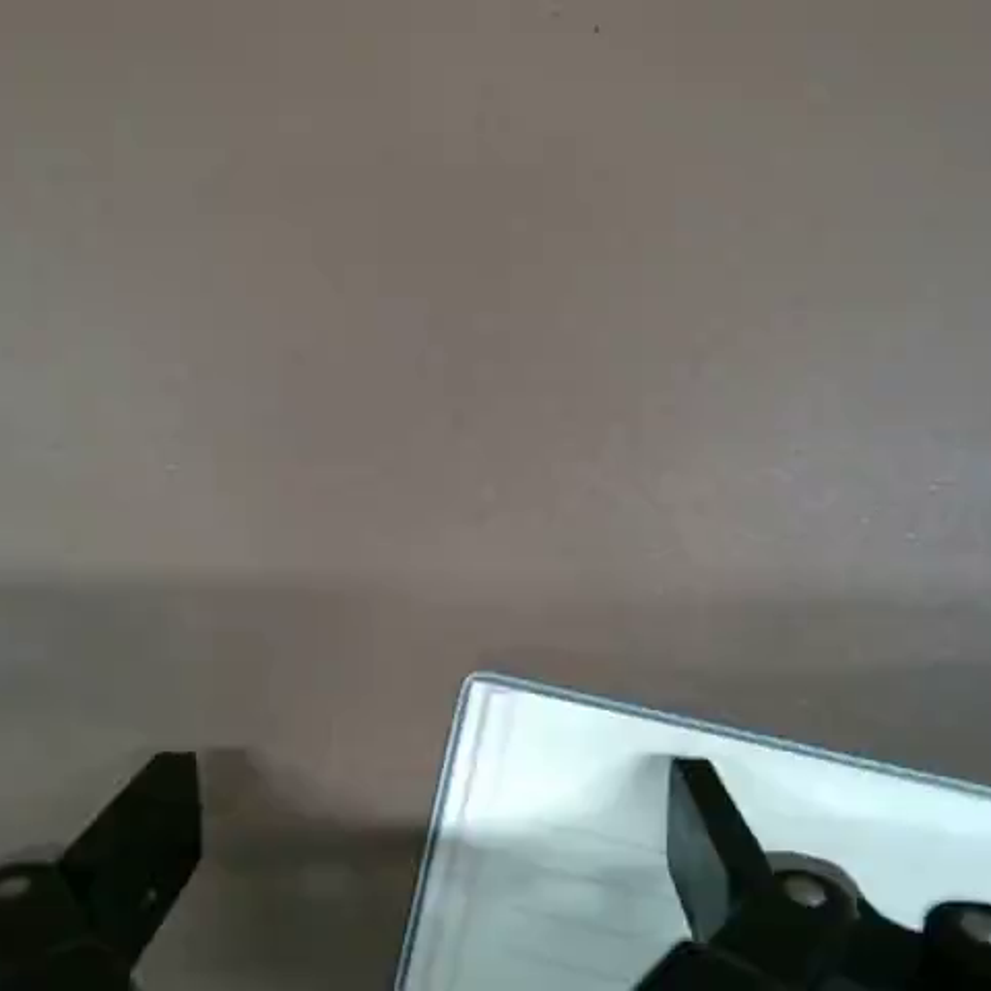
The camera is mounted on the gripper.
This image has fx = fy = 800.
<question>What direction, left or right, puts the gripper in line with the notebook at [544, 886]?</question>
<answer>Right for the notebook at [544, 886].</answer>
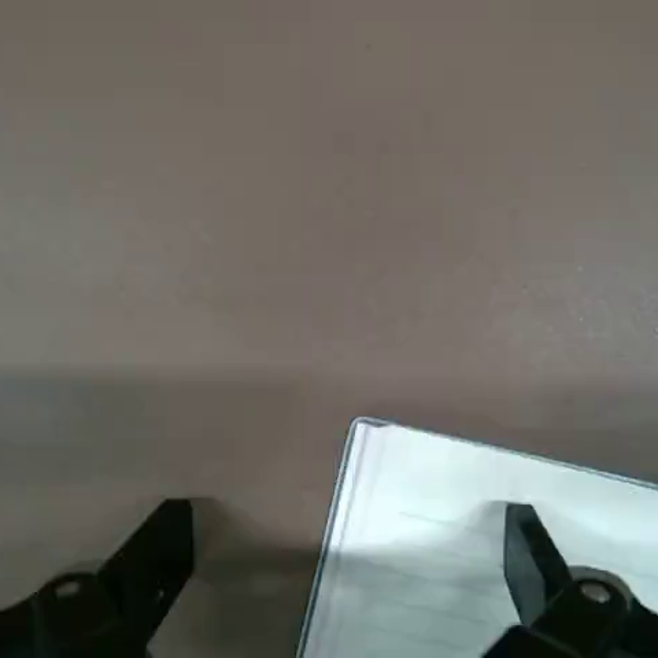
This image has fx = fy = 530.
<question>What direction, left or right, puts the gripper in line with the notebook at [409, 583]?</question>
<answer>Right for the notebook at [409, 583].</answer>
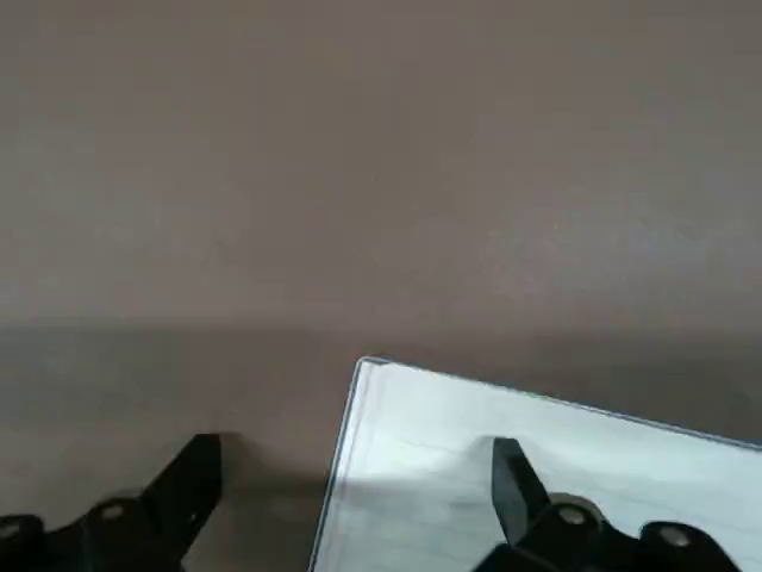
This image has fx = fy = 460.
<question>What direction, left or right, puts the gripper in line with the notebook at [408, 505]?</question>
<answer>Right for the notebook at [408, 505].</answer>
